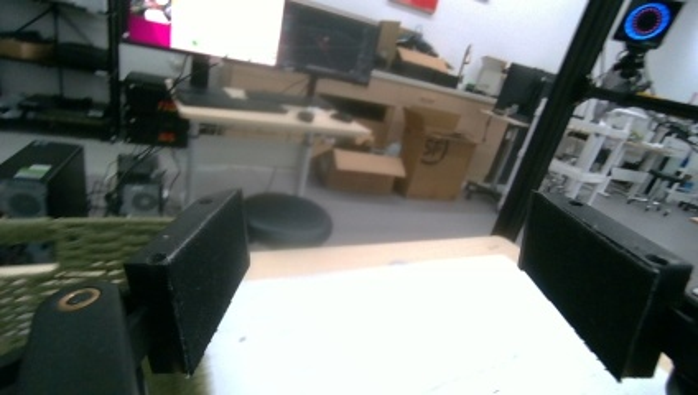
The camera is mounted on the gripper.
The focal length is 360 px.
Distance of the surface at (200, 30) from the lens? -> around 141.1 centimetres
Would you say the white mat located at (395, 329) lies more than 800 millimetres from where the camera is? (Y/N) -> N
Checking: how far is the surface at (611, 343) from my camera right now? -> around 7.3 centimetres
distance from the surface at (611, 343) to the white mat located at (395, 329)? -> around 37.7 centimetres
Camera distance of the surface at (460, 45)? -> around 311.5 centimetres
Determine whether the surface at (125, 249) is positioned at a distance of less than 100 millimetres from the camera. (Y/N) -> N
